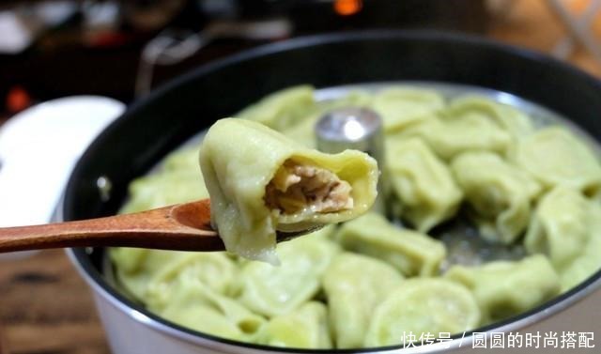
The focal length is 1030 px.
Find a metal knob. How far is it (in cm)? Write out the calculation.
Pixel: (354, 137)
Edges: (332, 110), (384, 211)
Size in pixels = √((384 - 332)² + (211 - 110)²) = 114 px
Actual size ≈ 4.2 cm
Depth = focal length · actual size / size in pixels = 1030 · 4.2 / 114 = 37.9 cm
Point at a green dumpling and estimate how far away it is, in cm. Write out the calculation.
Pixel: (279, 186)
Edges: (206, 180), (377, 192)
Size in pixels = √((377 - 206)² + (192 - 180)²) = 171 px
Actual size ≈ 4.8 cm
Depth = focal length · actual size / size in pixels = 1030 · 4.8 / 171 = 28.9 cm
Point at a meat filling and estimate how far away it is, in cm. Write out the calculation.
Pixel: (307, 190)
Edges: (266, 187), (349, 193)
Size in pixels = √((349 - 266)² + (193 - 187)²) = 83 px
Actual size ≈ 2.3 cm
Depth = focal length · actual size / size in pixels = 1030 · 2.3 / 83 = 28.5 cm
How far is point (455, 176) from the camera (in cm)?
40.5
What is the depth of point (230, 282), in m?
0.375
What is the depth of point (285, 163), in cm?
28.6
